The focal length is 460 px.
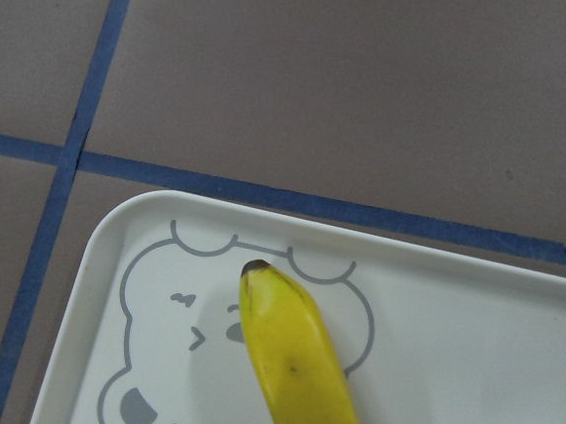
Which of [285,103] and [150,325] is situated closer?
[150,325]

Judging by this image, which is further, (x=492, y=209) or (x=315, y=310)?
(x=492, y=209)

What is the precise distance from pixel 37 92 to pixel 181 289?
0.123m

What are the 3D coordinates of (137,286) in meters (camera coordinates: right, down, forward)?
(-0.065, 0.033, 0.204)

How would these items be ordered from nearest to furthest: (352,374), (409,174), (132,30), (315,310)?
(315,310) → (352,374) → (409,174) → (132,30)

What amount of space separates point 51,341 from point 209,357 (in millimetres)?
71

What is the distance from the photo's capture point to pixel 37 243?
0.211m

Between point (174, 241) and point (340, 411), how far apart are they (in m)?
0.102

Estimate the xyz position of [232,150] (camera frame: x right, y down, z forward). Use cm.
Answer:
(-2.4, -2.9, 21.9)

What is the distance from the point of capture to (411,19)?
0.762 feet

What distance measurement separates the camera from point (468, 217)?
0.685 feet

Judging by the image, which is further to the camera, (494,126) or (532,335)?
(494,126)

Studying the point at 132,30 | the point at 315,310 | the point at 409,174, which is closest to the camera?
the point at 315,310

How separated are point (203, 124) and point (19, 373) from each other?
13.8cm

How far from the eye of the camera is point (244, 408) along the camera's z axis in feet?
0.630

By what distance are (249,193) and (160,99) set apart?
2.56 inches

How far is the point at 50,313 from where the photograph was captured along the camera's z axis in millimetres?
204

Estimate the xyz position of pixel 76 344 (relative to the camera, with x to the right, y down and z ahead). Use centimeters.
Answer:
(-8.8, 5.7, 19.6)

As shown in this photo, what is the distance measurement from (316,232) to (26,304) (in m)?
0.133

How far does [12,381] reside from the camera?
19.8cm

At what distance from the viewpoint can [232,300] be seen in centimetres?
20.2

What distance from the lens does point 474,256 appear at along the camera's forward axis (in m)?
0.205

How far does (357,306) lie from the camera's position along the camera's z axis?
0.656 feet
